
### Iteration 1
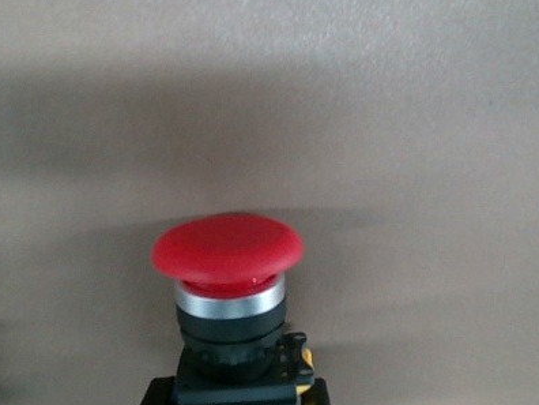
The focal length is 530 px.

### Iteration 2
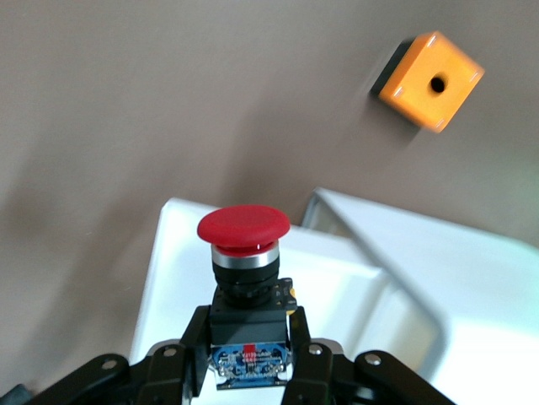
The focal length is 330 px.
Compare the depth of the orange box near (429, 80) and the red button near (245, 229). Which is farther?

The orange box

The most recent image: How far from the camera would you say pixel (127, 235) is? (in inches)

About 16.9 inches

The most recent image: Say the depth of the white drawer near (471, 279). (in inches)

About 10.6 inches

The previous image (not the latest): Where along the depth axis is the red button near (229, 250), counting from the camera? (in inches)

About 5.1 inches

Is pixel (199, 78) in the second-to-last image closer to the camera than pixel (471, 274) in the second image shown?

Yes

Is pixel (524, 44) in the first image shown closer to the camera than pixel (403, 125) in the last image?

Yes

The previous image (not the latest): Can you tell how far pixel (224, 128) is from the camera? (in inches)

About 5.7 inches

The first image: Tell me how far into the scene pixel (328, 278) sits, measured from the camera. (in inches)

About 6.2 inches

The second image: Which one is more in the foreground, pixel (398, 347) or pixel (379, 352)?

Pixel (379, 352)

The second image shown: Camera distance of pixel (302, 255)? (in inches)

About 9.6 inches

